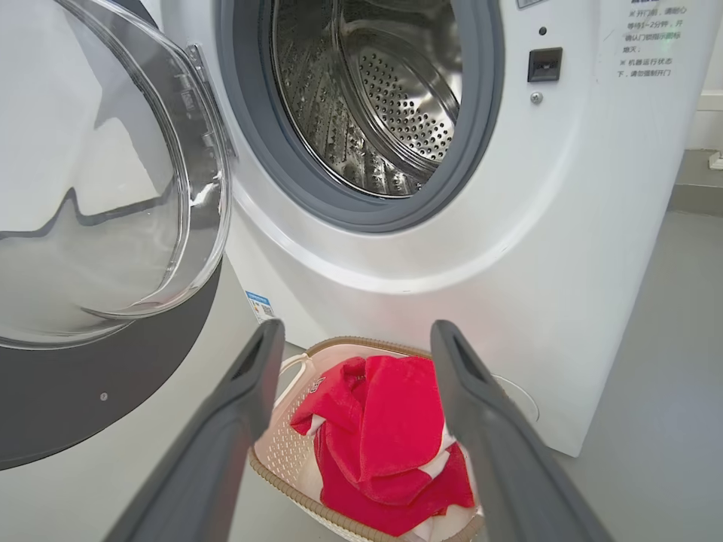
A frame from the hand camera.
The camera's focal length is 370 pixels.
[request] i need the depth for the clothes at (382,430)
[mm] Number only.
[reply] 432
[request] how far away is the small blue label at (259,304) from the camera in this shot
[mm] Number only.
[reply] 730
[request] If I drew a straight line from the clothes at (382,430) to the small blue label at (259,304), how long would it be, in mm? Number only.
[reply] 396
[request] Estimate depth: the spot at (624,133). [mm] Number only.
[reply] 272
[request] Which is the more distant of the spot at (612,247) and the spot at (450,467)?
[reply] spot at (450,467)
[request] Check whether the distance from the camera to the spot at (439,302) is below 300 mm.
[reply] no
